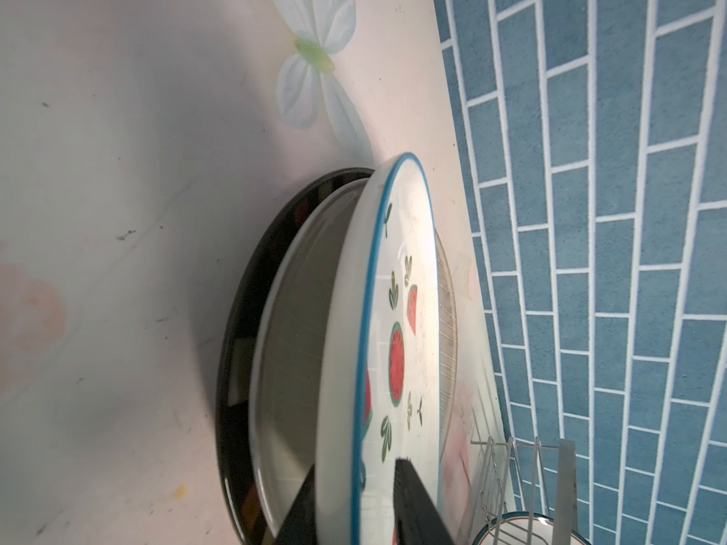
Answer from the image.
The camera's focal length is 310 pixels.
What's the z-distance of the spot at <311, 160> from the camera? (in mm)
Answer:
181 millimetres or so.
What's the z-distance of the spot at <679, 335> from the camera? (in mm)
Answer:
369 millimetres or so.
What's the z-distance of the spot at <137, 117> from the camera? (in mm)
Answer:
113 millimetres or so.
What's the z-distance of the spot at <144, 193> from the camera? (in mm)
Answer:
112 millimetres or so.
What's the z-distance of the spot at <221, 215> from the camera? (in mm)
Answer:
135 millimetres or so.
